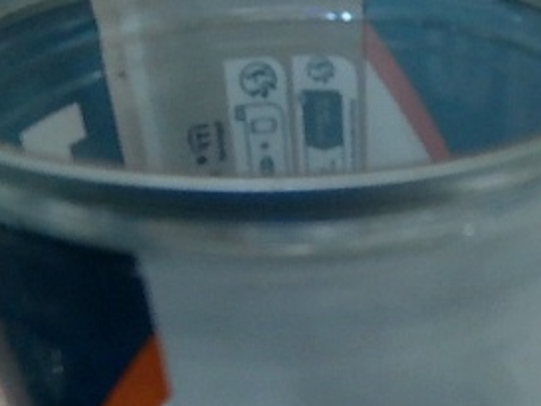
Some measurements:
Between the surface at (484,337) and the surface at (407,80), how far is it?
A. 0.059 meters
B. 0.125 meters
A. 0.059 meters
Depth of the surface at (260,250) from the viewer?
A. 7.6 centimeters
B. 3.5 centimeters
A. 7.6 centimeters
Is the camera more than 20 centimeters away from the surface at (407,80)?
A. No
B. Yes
A. No
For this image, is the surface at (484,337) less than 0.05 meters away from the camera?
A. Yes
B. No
B. No
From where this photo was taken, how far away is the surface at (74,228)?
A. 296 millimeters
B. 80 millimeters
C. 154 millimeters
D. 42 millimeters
B. 80 millimeters
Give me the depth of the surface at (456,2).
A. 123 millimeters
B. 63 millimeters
A. 123 millimeters
